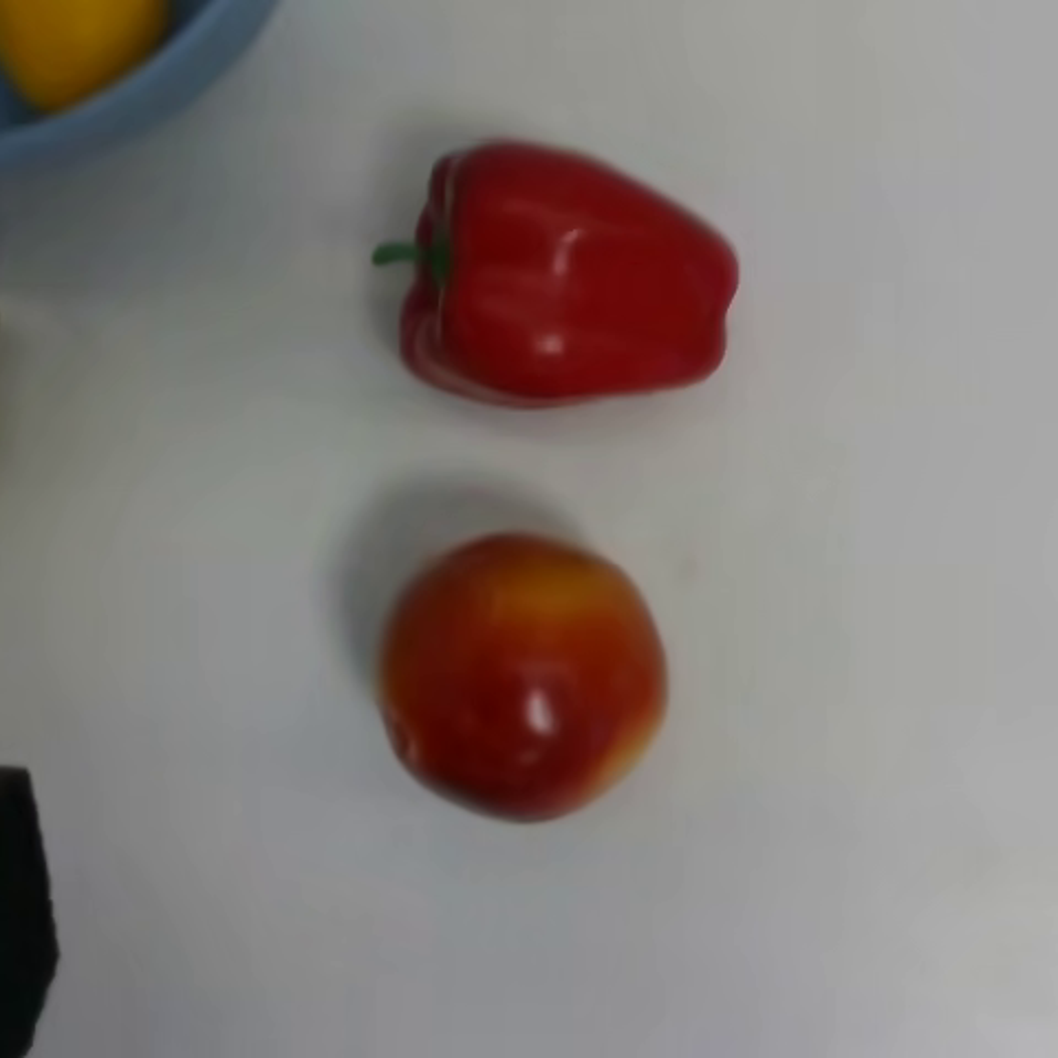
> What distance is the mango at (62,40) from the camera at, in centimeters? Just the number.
35
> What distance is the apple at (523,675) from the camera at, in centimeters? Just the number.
32
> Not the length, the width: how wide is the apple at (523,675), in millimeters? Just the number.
74
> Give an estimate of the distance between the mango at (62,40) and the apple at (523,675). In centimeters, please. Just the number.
20
